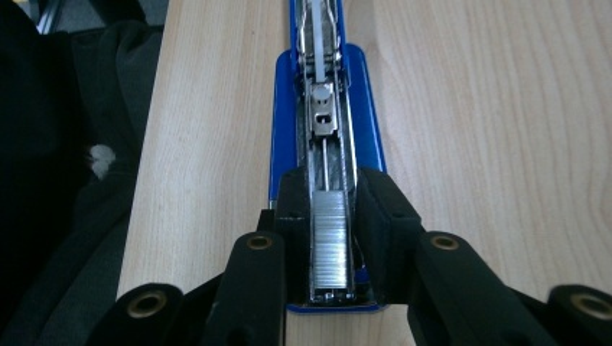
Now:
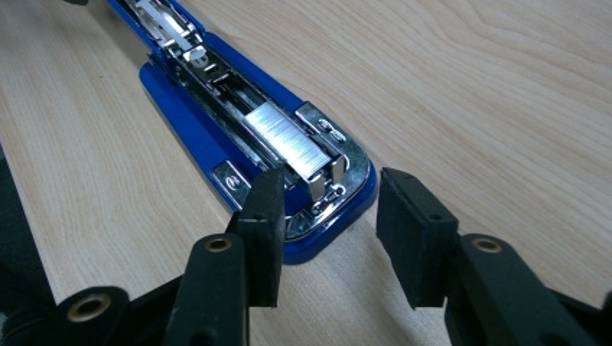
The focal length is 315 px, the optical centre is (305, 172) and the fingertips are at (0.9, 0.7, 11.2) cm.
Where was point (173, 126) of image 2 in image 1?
[274, 129]
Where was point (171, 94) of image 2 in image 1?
[288, 97]
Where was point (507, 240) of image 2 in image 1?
out of view
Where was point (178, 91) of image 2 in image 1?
[294, 98]
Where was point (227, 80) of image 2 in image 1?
[328, 136]
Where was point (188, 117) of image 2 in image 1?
[288, 128]
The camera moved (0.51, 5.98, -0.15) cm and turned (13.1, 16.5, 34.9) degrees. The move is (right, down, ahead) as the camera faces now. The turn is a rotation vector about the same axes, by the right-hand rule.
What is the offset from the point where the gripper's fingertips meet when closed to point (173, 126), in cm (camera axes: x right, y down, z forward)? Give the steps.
In image 1: (274, 129)
Lens distortion: small
Without the rotation = (274, 129) rotated by (-13.1, -16.5, -34.9) degrees = (183, 253)
Shift in y = 253 - 126 = 127 px
Pixels from centre = 253 - 172 = 81 px
Depth = (focal length × move down - pixels from centre × move ahead) / shift = (315 × 5.98 - 81 × (-0.15)) / 127 = (1883.7 - (-12.15)) / 127 = 1895.85 / 127 = 14.9 cm
Right of the camera = (x - centre x) × depth / focal length = (173 - 305) × 14.9 / 315 = -6.2 cm
Down from the camera = (y - centre y) × depth / focal length = (126 - 172) × 14.9 / 315 = -2.2 cm
From the fingertips = (right, down, depth) - fingertips = (-6.2, -2.2, 14.9) - (0.9, 0.7, 11.2) = (-7.1, -2.9, 3.7) cm
Between the fingers? no
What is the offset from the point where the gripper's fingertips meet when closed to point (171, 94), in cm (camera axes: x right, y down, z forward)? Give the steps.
In image 1: (288, 97)
Lens distortion: small
Without the rotation = (288, 97) rotated by (-13.1, -16.5, -34.9) degrees = (179, 216)
Shift in y = 216 - 94 = 122 px
Pixels from centre = 216 - 172 = 44 px
Depth = (focal length × move down - pixels from centre × move ahead) / shift = (315 × 5.98 - 44 × (-0.15)) / 122 = (1883.7 - (-6.6)) / 122 = 1890.3 / 122 = 15.5 cm
Right of the camera = (x - centre x) × depth / focal length = (171 - 305) × 15.5 / 315 = -6.6 cm
Down from the camera = (y - centre y) × depth / focal length = (94 - 172) × 15.5 / 315 = -3.8 cm
From the fingertips = (right, down, depth) - fingertips = (-6.6, -3.8, 15.5) - (0.9, 0.7, 11.2) = (-7.5, -4.5, 4.3) cm
Between the fingers? no
